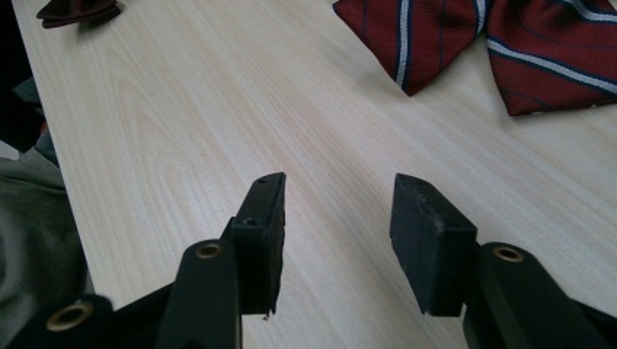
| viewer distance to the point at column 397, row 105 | 167 millimeters. |
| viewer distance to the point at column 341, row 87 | 181 millimeters. |
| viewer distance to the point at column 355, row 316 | 138 millimeters. |
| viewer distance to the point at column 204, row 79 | 213 millimeters. |
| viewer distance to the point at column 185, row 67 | 222 millimeters. |
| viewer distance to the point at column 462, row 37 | 153 millimeters. |
